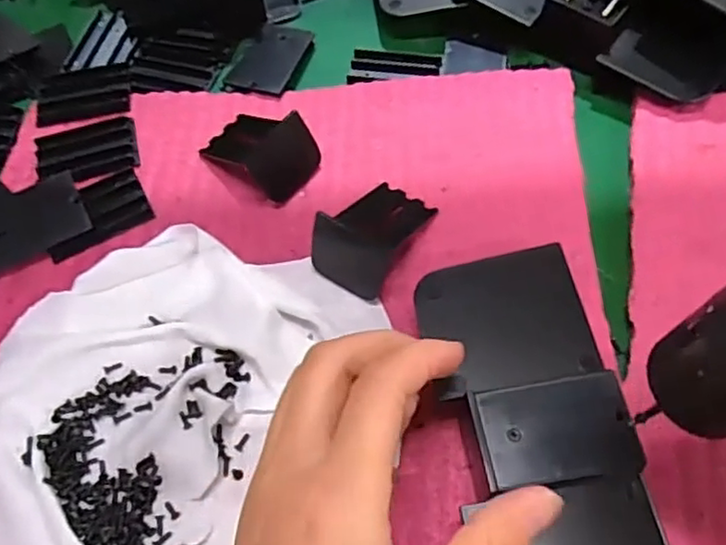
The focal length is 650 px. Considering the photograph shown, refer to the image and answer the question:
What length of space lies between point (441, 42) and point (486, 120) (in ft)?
0.230

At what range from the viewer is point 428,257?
0.314 meters

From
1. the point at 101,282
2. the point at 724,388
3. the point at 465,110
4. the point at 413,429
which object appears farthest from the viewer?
the point at 465,110

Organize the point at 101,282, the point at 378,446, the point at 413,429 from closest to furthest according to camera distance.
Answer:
the point at 378,446
the point at 413,429
the point at 101,282

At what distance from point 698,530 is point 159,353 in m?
0.236

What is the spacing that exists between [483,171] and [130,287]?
183 mm

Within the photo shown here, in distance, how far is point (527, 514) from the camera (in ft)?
0.679

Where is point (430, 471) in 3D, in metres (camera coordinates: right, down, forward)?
(0.028, 0.082, 0.268)

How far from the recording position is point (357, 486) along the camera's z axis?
0.193m

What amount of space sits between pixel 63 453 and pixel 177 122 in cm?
18.7

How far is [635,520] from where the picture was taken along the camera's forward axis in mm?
238

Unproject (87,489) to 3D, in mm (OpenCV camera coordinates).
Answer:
(-114, 90, 272)

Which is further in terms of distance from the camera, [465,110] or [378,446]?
[465,110]

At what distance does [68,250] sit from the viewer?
33.3 centimetres

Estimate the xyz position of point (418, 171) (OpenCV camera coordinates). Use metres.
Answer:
(0.029, -0.053, 0.341)

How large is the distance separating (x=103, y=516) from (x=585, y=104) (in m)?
0.315

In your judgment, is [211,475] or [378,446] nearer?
[378,446]

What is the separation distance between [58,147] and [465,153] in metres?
0.222

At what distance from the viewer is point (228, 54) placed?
1.310 ft

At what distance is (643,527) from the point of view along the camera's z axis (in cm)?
23.6

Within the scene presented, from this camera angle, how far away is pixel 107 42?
40.3cm

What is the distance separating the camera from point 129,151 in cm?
36.0

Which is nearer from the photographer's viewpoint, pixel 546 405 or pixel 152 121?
pixel 546 405
